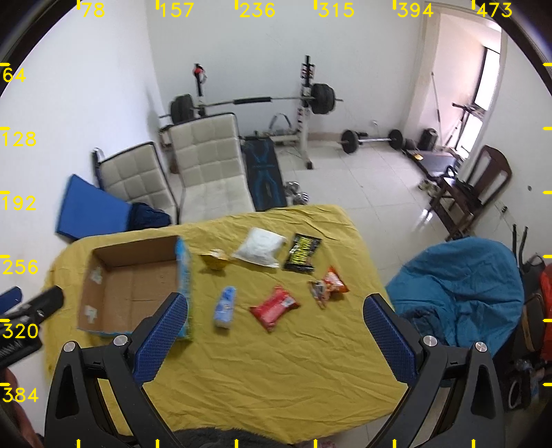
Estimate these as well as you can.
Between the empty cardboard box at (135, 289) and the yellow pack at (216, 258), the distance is 0.283 meters.
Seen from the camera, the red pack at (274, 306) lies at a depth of 0.495 meters.
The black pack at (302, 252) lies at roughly 0.599 meters from the camera.
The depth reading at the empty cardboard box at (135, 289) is 0.524 meters.
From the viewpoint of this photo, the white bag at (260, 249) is 0.569 meters away.
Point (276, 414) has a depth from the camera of 0.356 meters.
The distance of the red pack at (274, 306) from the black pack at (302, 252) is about 0.180 meters.
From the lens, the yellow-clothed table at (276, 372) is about 0.420 meters away.
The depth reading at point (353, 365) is 0.416 meters.
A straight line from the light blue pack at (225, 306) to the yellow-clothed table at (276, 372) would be 0.198 meters long.
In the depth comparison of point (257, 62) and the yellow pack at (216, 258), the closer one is the yellow pack at (216, 258).
